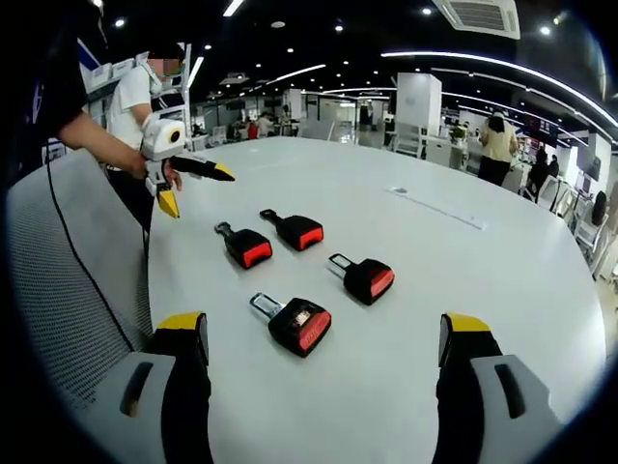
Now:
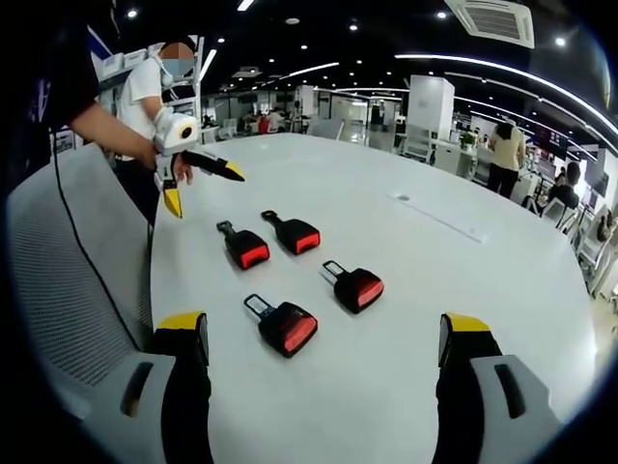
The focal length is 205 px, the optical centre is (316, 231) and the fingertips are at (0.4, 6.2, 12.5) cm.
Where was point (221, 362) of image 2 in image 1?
[228, 366]
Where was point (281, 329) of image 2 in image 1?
[294, 326]
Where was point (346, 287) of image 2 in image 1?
[356, 279]
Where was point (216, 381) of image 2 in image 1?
[221, 384]
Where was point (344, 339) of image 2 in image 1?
[358, 332]
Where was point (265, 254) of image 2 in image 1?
[267, 252]
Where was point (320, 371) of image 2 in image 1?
[331, 367]
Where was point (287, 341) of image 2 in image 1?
[302, 338]
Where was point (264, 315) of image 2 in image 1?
[273, 314]
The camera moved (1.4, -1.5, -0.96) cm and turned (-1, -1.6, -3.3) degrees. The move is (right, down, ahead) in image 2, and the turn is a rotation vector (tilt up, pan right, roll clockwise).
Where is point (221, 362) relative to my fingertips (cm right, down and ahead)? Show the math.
In image 1: (228, 366)
Lens distortion: too large to triangulate
Depth by eye ≈ 17.1 cm
Right of the camera ≈ -10.2 cm
Down from the camera ≈ 14.2 cm
From the fingertips = (right, down, depth) - fingertips = (-10.2, 14.2, 17.1) - (0.4, 6.2, 12.5) = (-10.6, 8.0, 4.6) cm
Between the fingers? no
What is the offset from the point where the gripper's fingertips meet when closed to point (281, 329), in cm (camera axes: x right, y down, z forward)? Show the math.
In image 1: (294, 326)
Lens distortion: small
Corrected for the turn = (294, 326) rotated by (1, 1.6, 3.3) degrees = (295, 320)
Disparity in x = 295 - 281 = 14 px
Pixels from centre = 295 - 316 = -21 px
Depth = (focal length · move right - pixels from centre · move ahead) / disparity = (205 · 1.4 - (-21) · (-0.96)) / 14 = (287 - 20.16) / 14 = 266.84 / 14 = 19.1 cm
Right of the camera ≈ -3.5 cm
Down from the camera ≈ 10.0 cm
From the fingertips = (right, down, depth) - fingertips = (-3.5, 10.0, 19.1) - (0.4, 6.2, 12.5) = (-3.9, 3.8, 6.6) cm
Between the fingers? no
